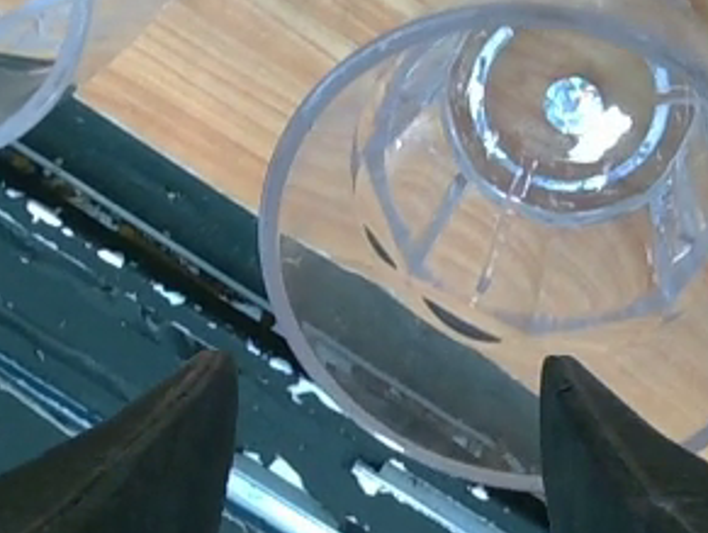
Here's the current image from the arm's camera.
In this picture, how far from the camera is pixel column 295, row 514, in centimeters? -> That's 31.0 centimeters.
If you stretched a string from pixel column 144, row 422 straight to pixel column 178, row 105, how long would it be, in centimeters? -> That's roughly 15.0 centimeters.
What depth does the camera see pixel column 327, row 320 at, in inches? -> The camera is 6.6 inches from pixel column 327, row 320.
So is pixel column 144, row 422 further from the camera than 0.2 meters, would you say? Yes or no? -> No
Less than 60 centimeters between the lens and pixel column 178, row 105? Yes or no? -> Yes
